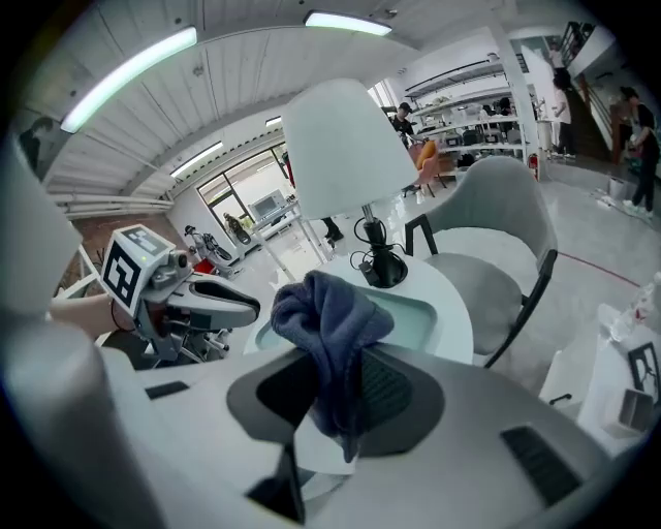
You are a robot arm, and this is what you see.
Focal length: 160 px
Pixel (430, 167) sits 194 cm from the camera.
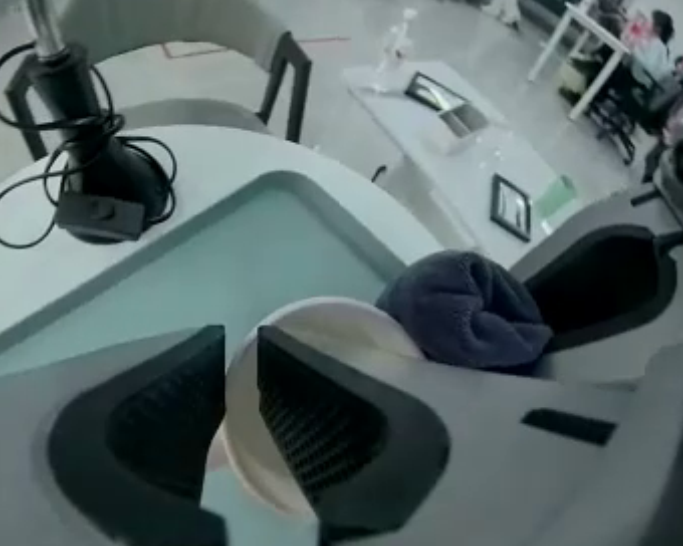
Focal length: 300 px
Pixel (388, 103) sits 75 cm from the camera.
